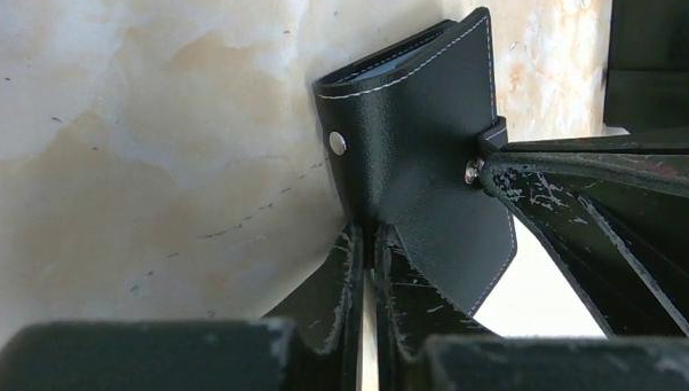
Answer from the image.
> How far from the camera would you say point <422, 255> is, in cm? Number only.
16.1
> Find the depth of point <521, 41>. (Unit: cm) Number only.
21.8
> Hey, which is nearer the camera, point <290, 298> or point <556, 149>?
point <290, 298>
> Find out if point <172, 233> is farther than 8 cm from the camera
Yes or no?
Yes.
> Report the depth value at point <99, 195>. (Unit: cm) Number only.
9.8
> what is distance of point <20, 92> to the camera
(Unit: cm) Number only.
8.6
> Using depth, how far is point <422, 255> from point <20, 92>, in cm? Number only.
11.7
